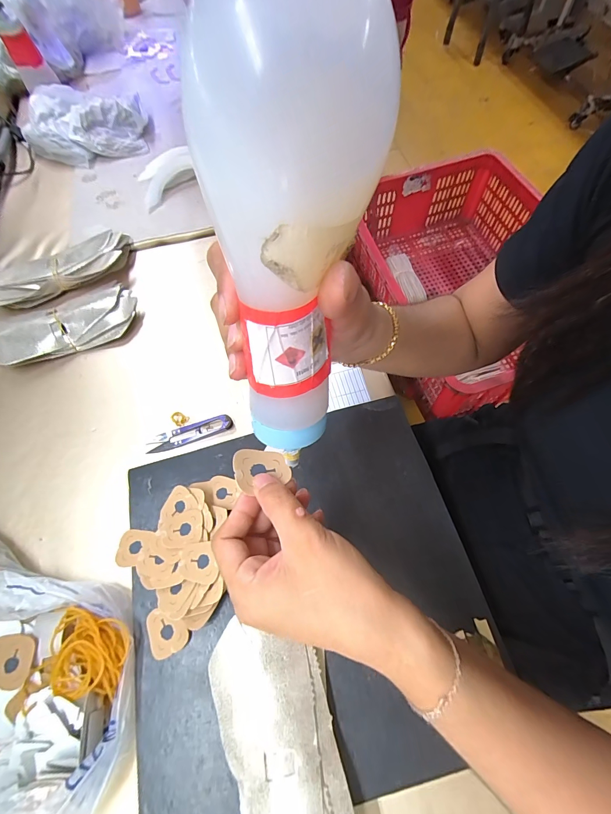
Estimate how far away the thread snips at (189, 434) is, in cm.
40.2
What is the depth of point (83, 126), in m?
0.588
